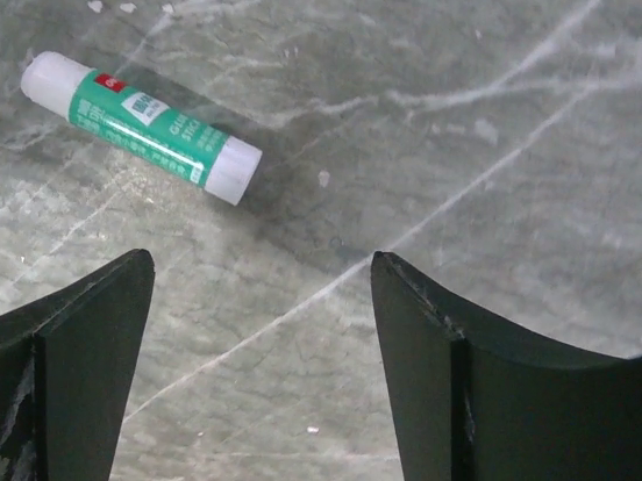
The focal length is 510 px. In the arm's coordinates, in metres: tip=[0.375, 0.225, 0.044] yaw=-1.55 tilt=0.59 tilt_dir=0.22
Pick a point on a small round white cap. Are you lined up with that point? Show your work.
Small round white cap: at (236, 164)
Spot straight below the gripper: (278, 225)
Offset right in the image ≈ -0.010 m
Offset up in the image ≈ 0.026 m
Image right, in the arm's axes = (cos(yaw), sin(yaw)) = (cos(-1.55), sin(-1.55)) = (0.021, -1.000)
Image up, in the arm's axes = (-sin(yaw), cos(yaw)) = (1.000, 0.021)
Move = offset right × image right + offset up × image up = -0.010 × (0.021, -1.000) + 0.026 × (1.000, 0.021) = (0.026, 0.011) m
Target = tip + move = (0.375, 0.225) + (0.026, 0.011) = (0.401, 0.236) m
Distance to move = √(0.026² + 0.011²) = 0.028 m
Lined up (within 0.02 m)? 0.028 ≥ 0.02, so no
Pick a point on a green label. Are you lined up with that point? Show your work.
Green label: at (171, 138)
Spot straight below the gripper: (278, 225)
Offset right in the image ≈ -0.030 m
Offset up in the image ≈ 0.034 m
Image right, in the arm's axes = (cos(yaw), sin(yaw)) = (cos(-1.55), sin(-1.55)) = (0.021, -1.000)
Image up, in the arm's axes = (-sin(yaw), cos(yaw)) = (1.000, 0.021)
Move = offset right × image right + offset up × image up = -0.030 × (0.021, -1.000) + 0.034 × (1.000, 0.021) = (0.033, 0.031) m
Target = tip + move = (0.375, 0.225) + (0.033, 0.031) = (0.408, 0.256) m
Distance to move = √(0.033² + 0.031²) = 0.045 m
Lined up (within 0.02 m)? 0.045 ≥ 0.02, so no
